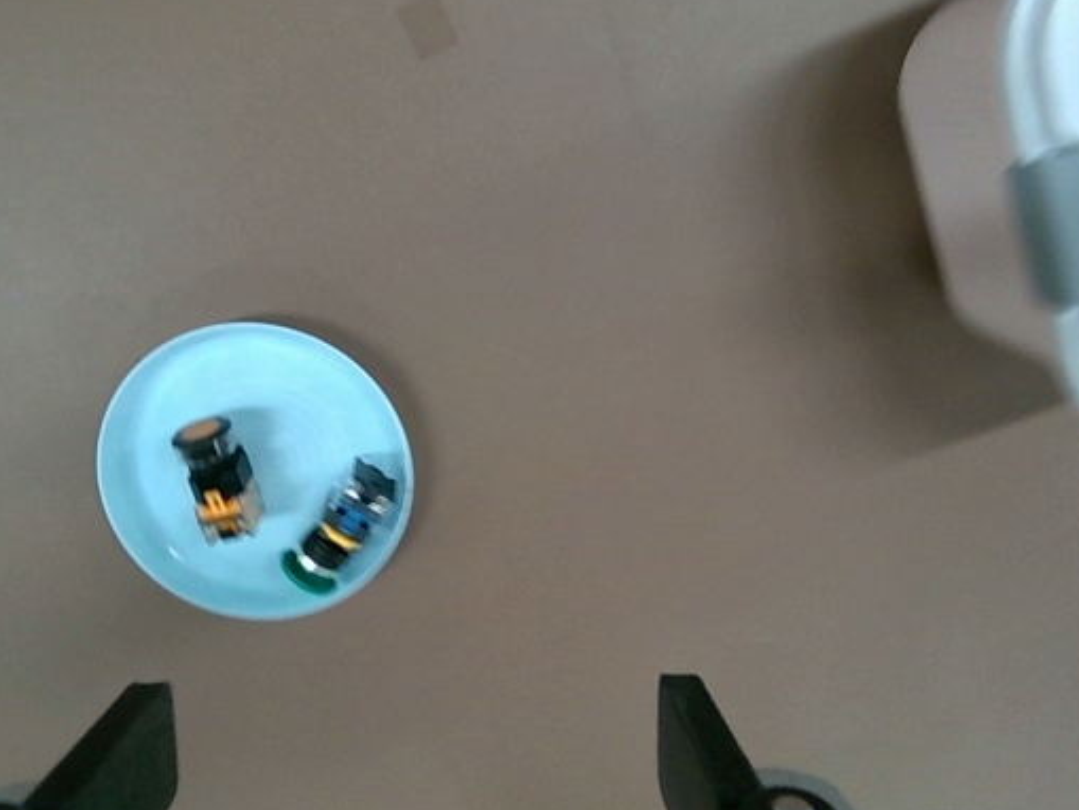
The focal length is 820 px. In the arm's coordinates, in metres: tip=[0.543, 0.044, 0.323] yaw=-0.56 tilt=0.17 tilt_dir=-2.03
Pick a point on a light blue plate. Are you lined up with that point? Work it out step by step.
Light blue plate: pixel (308, 410)
Spot straight below the gripper: (444, 349)
Error right in the image ~ -0.082 m
Error up in the image ~ -0.035 m
Image right, in the arm's axes = (cos(yaw), sin(yaw)) = (cos(-0.56), sin(-0.56)) = (0.847, -0.531)
Image up, in the arm's axes = (-sin(yaw), cos(yaw)) = (0.531, 0.847)
Move = error right * image right + error up * image up = -0.082 * (0.847, -0.531) + (-0.035) * (0.531, 0.847) = (-0.088, 0.014) m
New position = tip + move = (0.543, 0.044) + (-0.088, 0.014) = (0.455, 0.058) m
Length of the move = sqrt((-0.088)**2 + 0.014**2) = 0.089 m
Lined up (within 0.02 m)? 0.089 >= 0.02, so no
